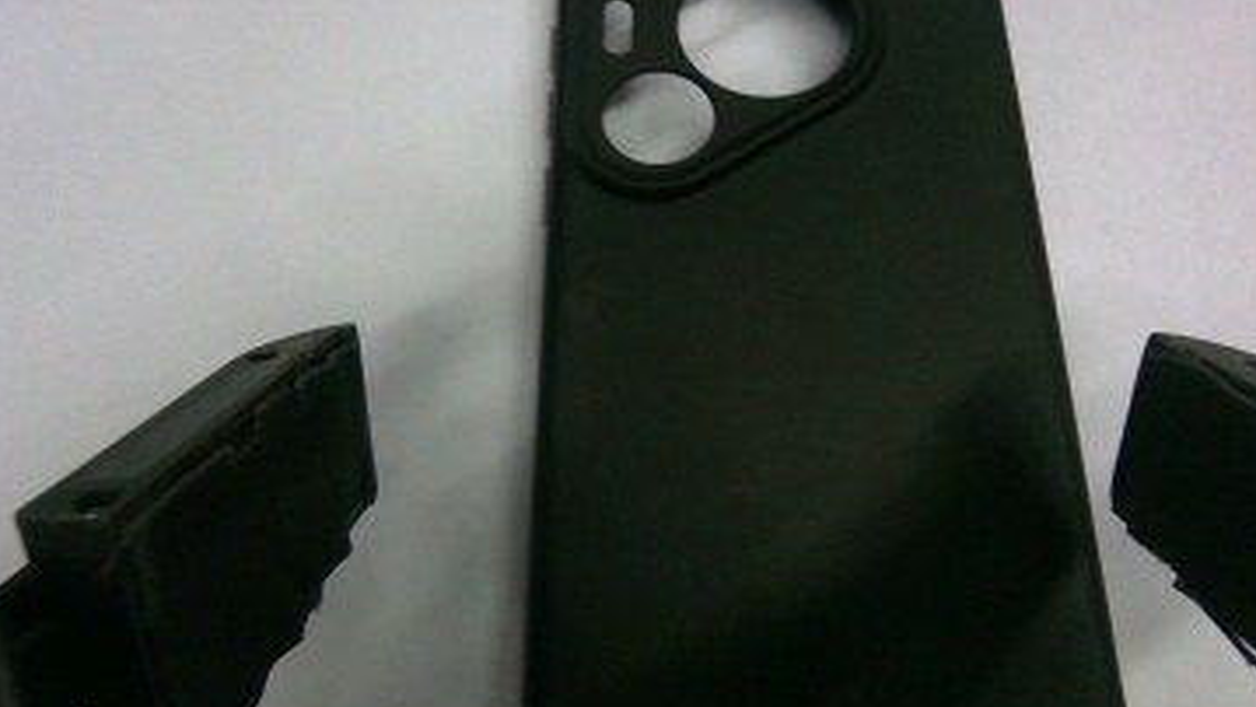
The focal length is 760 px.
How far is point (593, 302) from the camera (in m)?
0.11
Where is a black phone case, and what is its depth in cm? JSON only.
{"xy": [806, 383], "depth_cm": 10.9}
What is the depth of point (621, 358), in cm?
11.1
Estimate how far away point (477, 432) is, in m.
0.11
